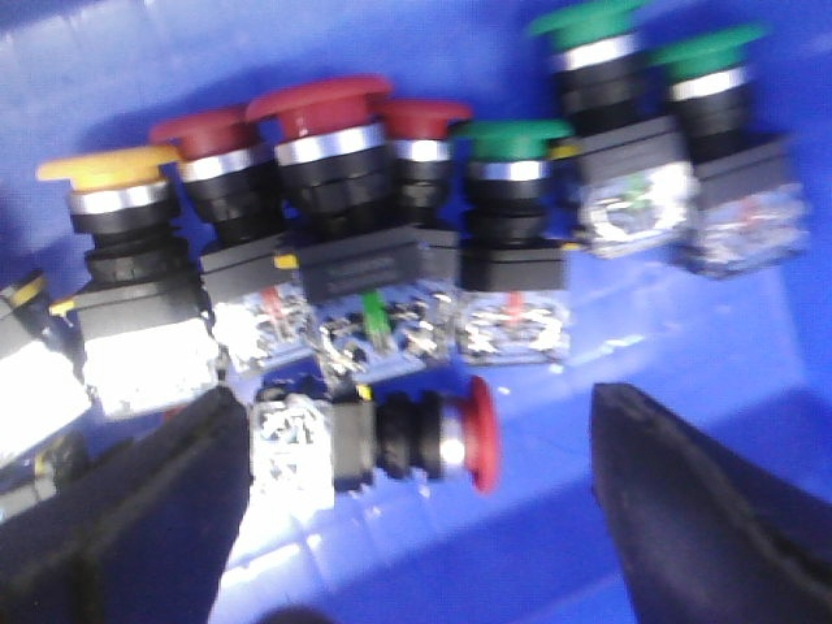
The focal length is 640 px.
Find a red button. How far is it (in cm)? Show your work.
Location: (321, 107)
Endpoints: (250, 120), (387, 94)
Size in pixels = √((387 - 250)² + (120 - 94)²) = 139 px
Real size ≈ 3.6 cm
Depth = focal length · real size / size in pixels = 640 · 3.6 / 139 = 16.6 cm
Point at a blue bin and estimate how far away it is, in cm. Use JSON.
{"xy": [735, 354], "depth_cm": 25.0}
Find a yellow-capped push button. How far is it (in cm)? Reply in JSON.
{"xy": [134, 165], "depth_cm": 17.3}
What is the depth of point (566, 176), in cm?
20.7
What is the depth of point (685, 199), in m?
0.205
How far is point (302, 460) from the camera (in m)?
0.198
